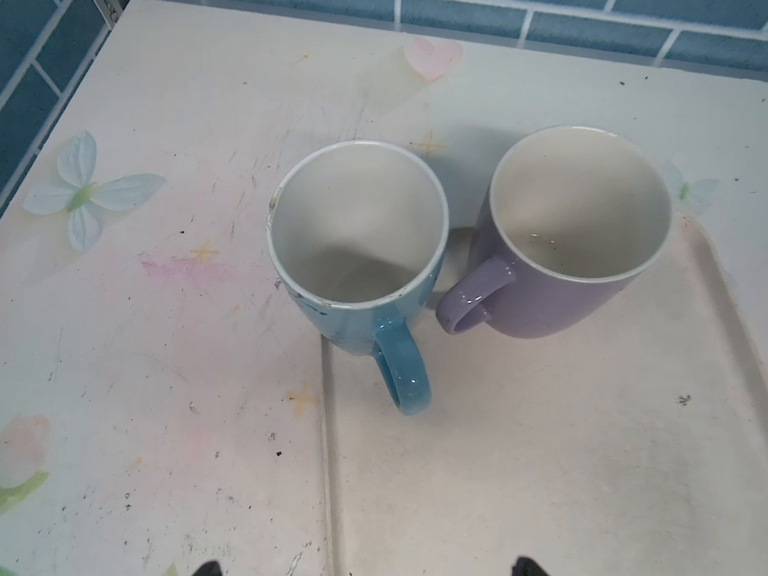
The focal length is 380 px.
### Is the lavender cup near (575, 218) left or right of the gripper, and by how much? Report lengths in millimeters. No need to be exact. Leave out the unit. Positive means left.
-137

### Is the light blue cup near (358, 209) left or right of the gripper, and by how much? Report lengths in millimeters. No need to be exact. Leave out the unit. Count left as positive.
5

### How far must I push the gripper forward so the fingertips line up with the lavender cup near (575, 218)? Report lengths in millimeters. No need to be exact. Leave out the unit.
196

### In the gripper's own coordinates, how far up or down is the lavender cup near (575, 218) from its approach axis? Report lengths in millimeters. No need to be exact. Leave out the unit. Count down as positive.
-43

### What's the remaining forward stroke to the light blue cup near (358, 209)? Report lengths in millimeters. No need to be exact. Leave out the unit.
162

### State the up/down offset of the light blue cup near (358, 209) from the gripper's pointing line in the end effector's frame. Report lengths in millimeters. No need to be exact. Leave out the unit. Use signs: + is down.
-54

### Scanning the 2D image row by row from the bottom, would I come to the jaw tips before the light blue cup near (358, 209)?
yes

